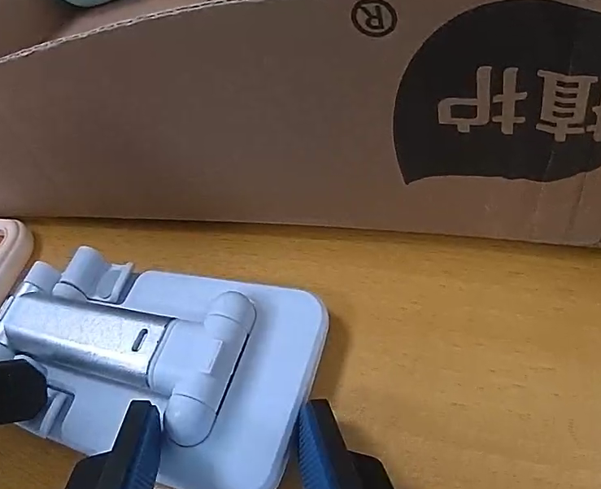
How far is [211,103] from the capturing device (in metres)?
0.13

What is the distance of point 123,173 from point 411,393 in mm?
117

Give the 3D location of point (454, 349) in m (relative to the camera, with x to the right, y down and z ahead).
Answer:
(0.043, 0.028, 0.133)

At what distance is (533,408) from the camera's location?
0.12 meters

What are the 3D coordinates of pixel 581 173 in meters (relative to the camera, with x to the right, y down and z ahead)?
(0.074, -0.019, 0.116)

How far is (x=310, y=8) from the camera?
100 millimetres

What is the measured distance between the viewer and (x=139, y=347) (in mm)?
123

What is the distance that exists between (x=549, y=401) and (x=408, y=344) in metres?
0.04

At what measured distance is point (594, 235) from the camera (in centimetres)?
13.2

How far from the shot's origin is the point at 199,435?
113 mm

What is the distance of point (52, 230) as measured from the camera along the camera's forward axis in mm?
204

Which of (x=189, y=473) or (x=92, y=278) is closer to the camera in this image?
(x=189, y=473)

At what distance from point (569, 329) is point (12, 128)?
194mm

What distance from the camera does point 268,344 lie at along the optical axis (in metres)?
0.13

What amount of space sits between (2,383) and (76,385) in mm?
22
